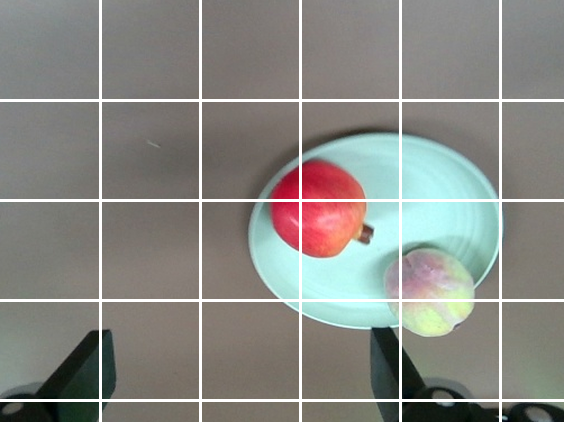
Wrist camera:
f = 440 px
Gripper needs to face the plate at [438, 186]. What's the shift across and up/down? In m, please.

right: 0.160, up: 0.026

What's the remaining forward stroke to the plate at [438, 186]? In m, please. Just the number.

0.219

